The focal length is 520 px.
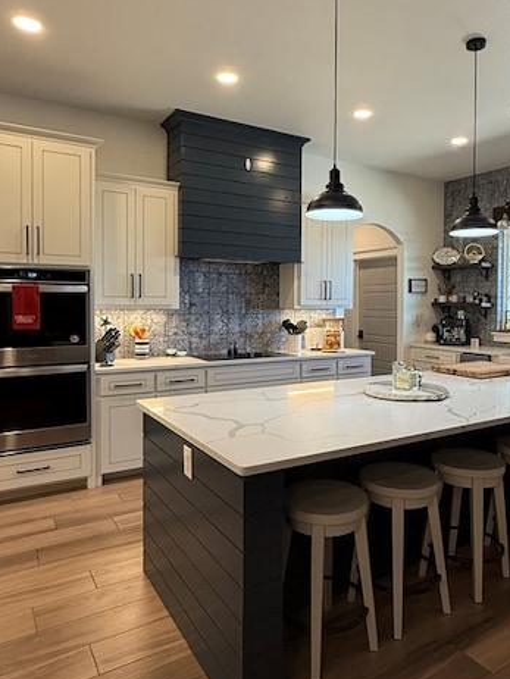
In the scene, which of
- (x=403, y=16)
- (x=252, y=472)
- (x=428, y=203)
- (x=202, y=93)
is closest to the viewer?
(x=252, y=472)

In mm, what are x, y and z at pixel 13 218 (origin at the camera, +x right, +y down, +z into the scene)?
(-1606, -835, 3632)

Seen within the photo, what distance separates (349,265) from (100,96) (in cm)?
277

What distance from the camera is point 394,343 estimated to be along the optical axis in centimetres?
641

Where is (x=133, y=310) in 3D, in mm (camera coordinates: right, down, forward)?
(-1026, -265, 4580)

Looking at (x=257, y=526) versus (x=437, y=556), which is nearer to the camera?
(x=257, y=526)

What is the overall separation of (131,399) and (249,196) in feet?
6.59

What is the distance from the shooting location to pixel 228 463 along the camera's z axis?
5.43 feet

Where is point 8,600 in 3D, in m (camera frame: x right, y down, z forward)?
(-1.11, 1.19, 2.55)

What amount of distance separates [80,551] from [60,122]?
3.18 m

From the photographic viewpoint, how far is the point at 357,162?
5.53 metres

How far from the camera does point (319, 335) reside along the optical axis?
5618 mm

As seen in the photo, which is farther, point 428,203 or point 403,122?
point 428,203

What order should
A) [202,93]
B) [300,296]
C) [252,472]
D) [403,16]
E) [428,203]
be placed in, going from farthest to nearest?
[428,203] → [300,296] → [202,93] → [403,16] → [252,472]

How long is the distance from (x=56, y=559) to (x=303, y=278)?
3.15 meters

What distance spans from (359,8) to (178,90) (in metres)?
1.63

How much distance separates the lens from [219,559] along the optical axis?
185 cm

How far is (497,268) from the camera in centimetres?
563

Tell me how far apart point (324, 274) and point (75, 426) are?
2.69 m

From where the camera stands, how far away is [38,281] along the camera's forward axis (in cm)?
373

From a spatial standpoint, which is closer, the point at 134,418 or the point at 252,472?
the point at 252,472

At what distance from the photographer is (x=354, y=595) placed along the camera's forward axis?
2399 mm

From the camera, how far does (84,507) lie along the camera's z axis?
361 centimetres
